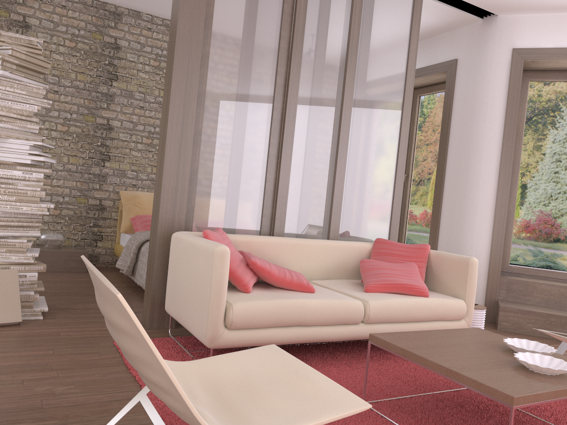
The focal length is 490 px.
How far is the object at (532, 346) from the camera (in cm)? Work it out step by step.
Edge pixels: (505, 344), (553, 347)
Physical size ≈ 24.3 cm
Size in pixels = √((553 - 505)² + (347 - 344)²) = 48 px
Distance = focal length · physical size / size in pixels = 490 · 24.3 / 48 = 248.1 cm
